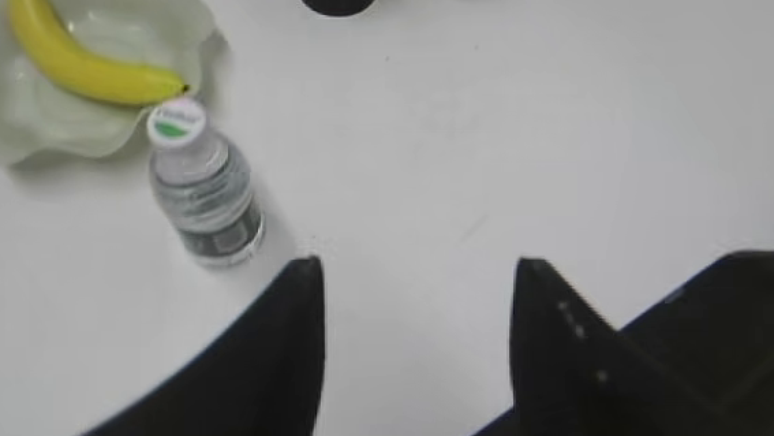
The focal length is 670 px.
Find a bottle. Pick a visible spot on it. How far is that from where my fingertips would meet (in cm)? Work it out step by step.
Where the fingertips would meet: at (418, 323), depth: about 12.0 cm
Bottle: at (206, 183), depth: about 39.3 cm
Forward = object depth - fingertip depth = 39.3 - 12.0 = 27.3 cm
Right of the fingertips: about -11.8 cm
Down from the fingertips: about -0.1 cm
Total distance = sqrt(forward^2 + right^2 + down^2) = sqrt(27.3^2 + (-11.8)^2 + (-0.1)^2) = 29.7 cm
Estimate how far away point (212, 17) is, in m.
0.55
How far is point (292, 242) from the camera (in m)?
0.51
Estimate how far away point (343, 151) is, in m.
0.55
